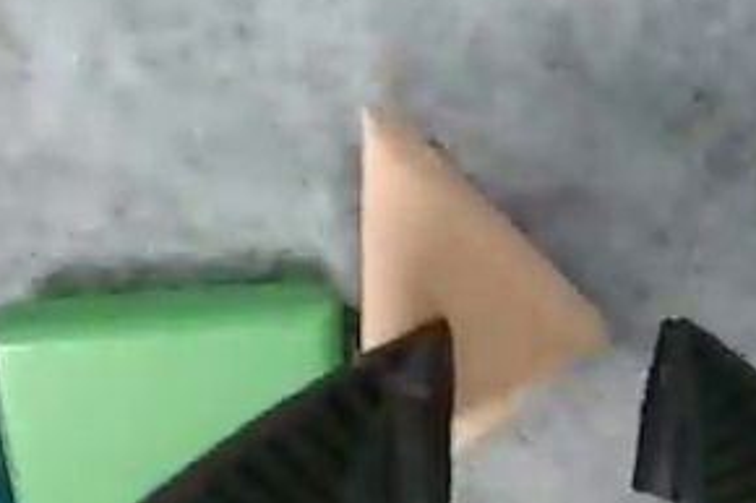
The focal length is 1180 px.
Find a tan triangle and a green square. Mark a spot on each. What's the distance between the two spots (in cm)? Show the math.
Tan triangle: at (447, 259), depth ≈ 11.8 cm
Green square: at (116, 389), depth ≈ 12.0 cm
Offset in the image plane ≈ 3.6 cm
Depth offset = 12.0 − 11.8 = 0.2 cm
Straight-line distance = √(offset in the image plane² + depth offset²) = √(3.6² + 0.2²) = 3.6 cm
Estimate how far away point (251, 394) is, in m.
0.121
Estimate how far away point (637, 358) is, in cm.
12.9
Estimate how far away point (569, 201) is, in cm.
12.1
